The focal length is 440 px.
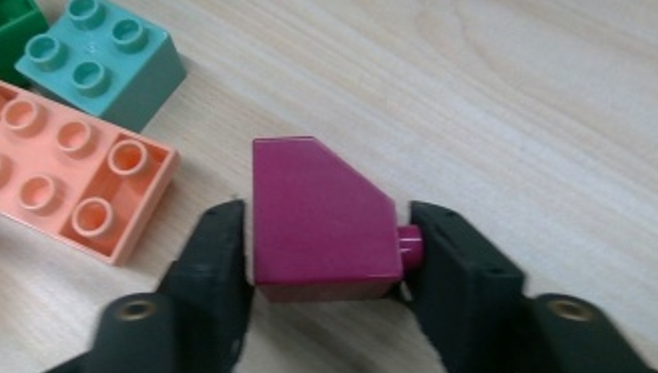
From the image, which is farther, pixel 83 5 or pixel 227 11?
pixel 227 11

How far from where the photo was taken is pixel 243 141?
0.422 feet

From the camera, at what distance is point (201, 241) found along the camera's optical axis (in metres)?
0.077

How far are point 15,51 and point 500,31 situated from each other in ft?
0.482

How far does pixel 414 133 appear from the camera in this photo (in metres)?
0.132

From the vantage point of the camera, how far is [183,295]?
66mm

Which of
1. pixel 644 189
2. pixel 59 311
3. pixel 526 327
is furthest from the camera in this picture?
pixel 644 189

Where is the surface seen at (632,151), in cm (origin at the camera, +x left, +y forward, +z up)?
(-8.6, 13.3, 1.0)

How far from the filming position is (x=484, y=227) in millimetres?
122

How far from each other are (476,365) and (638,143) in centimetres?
9.8

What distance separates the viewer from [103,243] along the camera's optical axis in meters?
0.097

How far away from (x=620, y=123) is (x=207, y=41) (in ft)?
0.421

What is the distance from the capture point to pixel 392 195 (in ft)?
0.407

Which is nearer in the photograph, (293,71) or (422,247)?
(422,247)

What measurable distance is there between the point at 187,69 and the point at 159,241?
57 millimetres

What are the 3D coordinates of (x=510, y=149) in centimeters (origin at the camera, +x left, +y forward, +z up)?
(-5.2, 13.1, 1.1)

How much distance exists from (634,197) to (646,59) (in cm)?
4.8

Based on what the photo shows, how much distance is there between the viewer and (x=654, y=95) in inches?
5.51

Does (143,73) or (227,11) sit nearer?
(143,73)

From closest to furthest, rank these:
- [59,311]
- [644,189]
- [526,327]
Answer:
[526,327]
[59,311]
[644,189]

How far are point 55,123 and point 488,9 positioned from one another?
0.447 feet

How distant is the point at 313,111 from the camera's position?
13.3 centimetres

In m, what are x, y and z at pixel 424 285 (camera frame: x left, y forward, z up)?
(-0.018, 0.086, -0.019)
